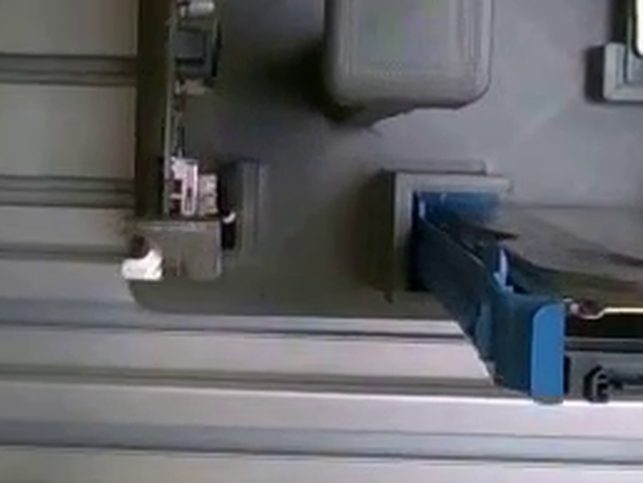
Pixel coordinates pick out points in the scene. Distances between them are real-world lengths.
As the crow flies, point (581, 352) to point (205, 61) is 125mm.
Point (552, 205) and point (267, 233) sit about 89mm from each other.
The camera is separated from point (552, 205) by 308mm.
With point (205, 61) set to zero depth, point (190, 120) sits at 63mm.
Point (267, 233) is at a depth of 314mm.
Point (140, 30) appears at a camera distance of 309mm.
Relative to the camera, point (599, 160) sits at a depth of 313mm.
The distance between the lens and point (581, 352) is 167mm.
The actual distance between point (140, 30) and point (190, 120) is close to 33mm.
